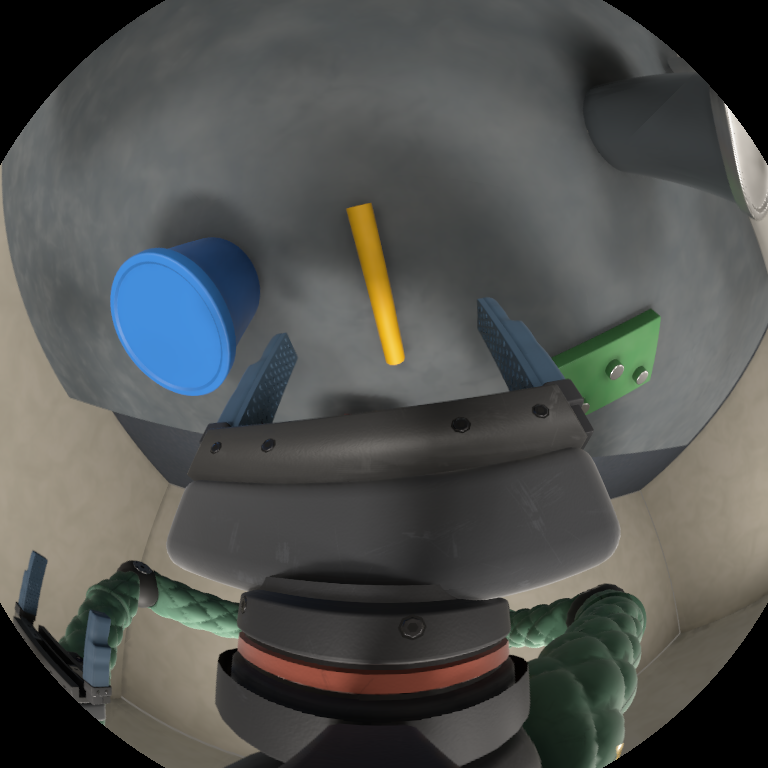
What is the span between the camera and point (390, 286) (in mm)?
181

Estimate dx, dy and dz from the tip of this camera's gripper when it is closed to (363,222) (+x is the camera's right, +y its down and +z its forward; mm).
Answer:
(-10, -64, -12)

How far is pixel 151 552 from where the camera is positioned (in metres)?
1.846

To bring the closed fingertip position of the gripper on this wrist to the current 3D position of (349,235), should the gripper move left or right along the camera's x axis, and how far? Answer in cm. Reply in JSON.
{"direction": "left", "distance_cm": 2.1}

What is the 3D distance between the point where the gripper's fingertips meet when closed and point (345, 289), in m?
0.056

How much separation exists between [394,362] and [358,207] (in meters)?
0.117

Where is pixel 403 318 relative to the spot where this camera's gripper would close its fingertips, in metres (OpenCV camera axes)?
(0.017, -0.018, 0.049)

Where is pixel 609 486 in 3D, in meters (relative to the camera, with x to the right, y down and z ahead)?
(3.225, 1.466, 2.643)

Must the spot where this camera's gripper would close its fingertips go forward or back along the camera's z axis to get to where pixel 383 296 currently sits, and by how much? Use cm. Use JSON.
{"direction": "forward", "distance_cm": 2.1}

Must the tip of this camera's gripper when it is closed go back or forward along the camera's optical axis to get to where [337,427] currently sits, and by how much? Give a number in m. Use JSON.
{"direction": "back", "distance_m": 0.082}

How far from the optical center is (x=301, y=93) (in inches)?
3.40

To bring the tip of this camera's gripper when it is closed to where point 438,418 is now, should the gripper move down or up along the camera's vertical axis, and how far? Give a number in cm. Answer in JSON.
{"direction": "down", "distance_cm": 4.0}

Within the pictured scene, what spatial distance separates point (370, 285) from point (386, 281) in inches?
0.43

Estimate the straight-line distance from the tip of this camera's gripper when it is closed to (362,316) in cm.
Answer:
5.4

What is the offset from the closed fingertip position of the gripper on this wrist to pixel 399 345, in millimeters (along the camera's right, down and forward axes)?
(13, 3, 50)

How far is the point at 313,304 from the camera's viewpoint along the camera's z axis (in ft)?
0.624

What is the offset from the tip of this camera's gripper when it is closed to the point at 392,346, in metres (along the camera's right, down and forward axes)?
(0.008, 0.004, 0.048)

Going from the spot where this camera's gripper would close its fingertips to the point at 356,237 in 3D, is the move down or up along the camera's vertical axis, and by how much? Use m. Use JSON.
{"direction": "up", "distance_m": 0.058}

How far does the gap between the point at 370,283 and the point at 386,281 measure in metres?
0.011

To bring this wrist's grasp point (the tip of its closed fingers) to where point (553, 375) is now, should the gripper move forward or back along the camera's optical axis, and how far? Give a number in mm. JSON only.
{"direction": "back", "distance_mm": 68}
